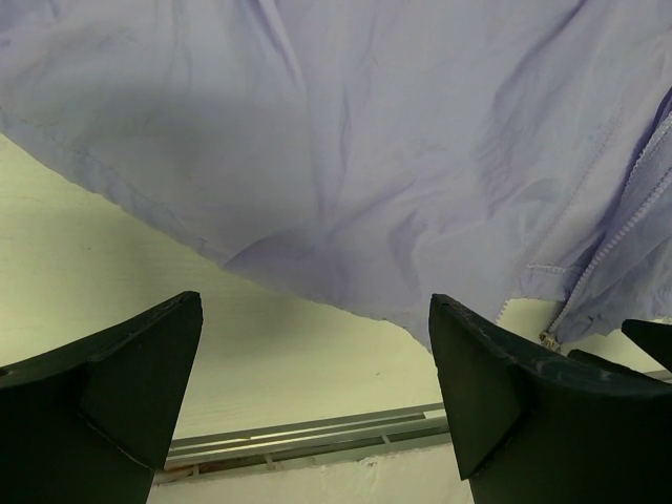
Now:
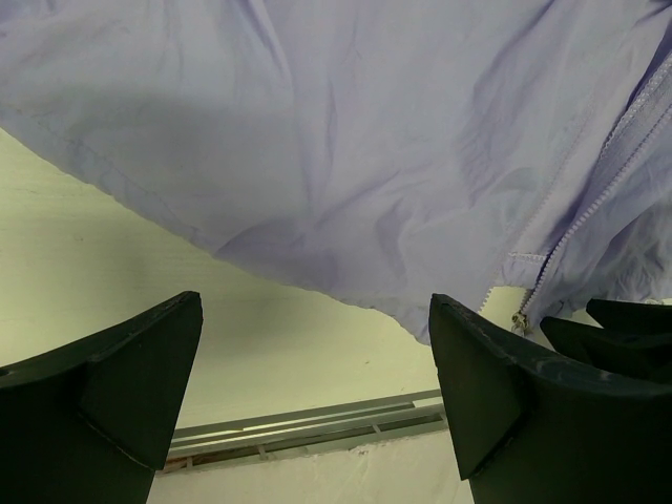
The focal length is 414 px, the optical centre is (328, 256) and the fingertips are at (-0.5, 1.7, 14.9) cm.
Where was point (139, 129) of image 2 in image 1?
[146, 139]
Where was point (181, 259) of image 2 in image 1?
[189, 269]
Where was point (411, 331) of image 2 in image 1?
[423, 343]
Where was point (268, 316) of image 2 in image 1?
[277, 327]
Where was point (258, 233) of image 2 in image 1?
[268, 245]
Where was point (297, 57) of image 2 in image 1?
[311, 63]
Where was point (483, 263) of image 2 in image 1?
[500, 274]
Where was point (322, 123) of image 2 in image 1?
[336, 131]
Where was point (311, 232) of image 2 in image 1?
[322, 244]
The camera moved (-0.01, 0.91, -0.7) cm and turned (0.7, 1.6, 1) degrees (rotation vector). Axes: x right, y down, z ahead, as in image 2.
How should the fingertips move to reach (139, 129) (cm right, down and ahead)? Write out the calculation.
In image 1: (146, 139)
Lens distortion: small
Corrected for the turn = (146, 139) rotated by (-0.7, -1.6, -1) degrees = (131, 146)
Disparity in y = 146 - 129 = 17 px
Pixels from centre = 146 - 256 = -110 px
Depth = (focal length * move down - pixels from centre * move ahead) / disparity = (414 * 0.91 - (-110) * (-0.7)) / 17 = (376.74 - 77) / 17 = 299.74 / 17 = 17.6 cm
Right of the camera = (x - centre x) * depth / focal length = (139 - 328) * 17.6 / 414 = -8.0 cm
Down from the camera = (y - centre y) * depth / focal length = (129 - 256) * 17.6 / 414 = -5.4 cm
Offset = (right, down, depth) - fingertips = (-8.0, -5.4, 17.6) - (-0.5, 1.7, 14.9) = (-7.5, -7.1, 2.7) cm
Would closing now pinch that exact spot? no
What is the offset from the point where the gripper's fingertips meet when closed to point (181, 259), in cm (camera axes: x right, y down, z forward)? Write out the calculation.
In image 1: (189, 269)
Lens distortion: small
Corrected for the turn = (189, 269) rotated by (-0.7, -1.6, -1) degrees = (176, 277)
Disparity in y = 277 - 259 = 18 px
Pixels from centre = 277 - 256 = 21 px
Depth = (focal length * move down - pixels from centre * move ahead) / disparity = (414 * 0.91 - 21 * (-0.7)) / 18 = (376.74 - (-14.7)) / 18 = 391.44 / 18 = 21.7 cm
Right of the camera = (x - centre x) * depth / focal length = (181 - 328) * 21.7 / 414 = -7.7 cm
Down from the camera = (y - centre y) * depth / focal length = (259 - 256) * 21.7 / 414 = 0.2 cm
Offset = (right, down, depth) - fingertips = (-7.7, 0.2, 21.7) - (-0.5, 1.7, 14.9) = (-7.2, -1.5, 6.8) cm
Would closing now pinch that exact spot? no
